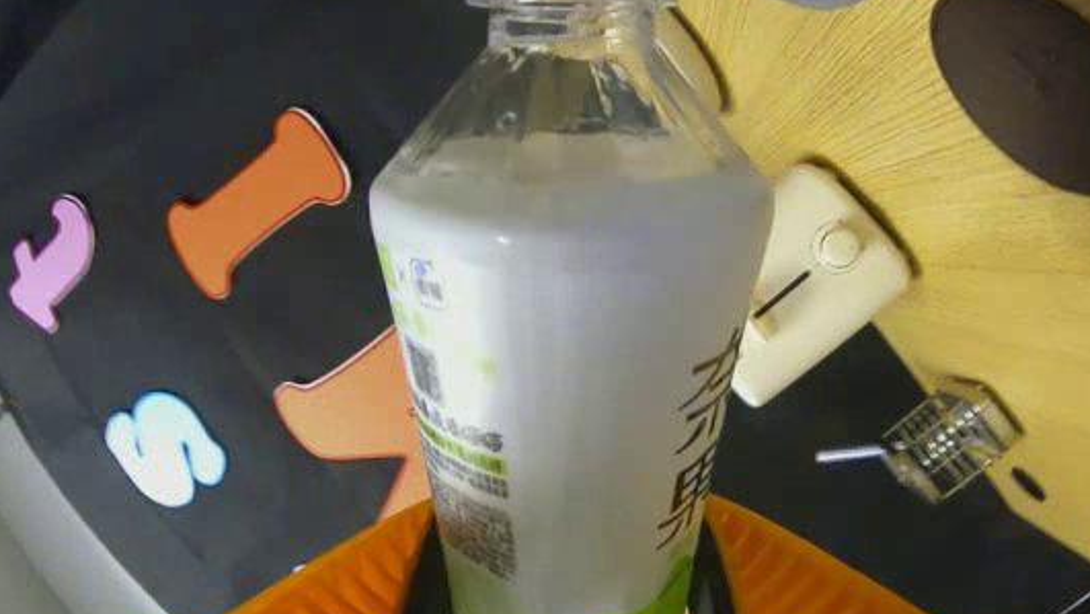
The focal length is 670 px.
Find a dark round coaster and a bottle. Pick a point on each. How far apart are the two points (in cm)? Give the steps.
Dark round coaster: pixel (1039, 77), depth ≈ 20.1 cm
Bottle: pixel (565, 196), depth ≈ 7.9 cm
Difference across the image ≈ 18.5 cm
Depth difference = 20.1 − 7.9 = 12.2 cm
Straight-line distance = √(difference across the image² + depth difference²) = √(18.5² + 12.2²) = 22.2 cm
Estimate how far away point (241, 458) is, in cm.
80.7
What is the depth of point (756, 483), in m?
0.708
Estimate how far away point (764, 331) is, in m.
0.423
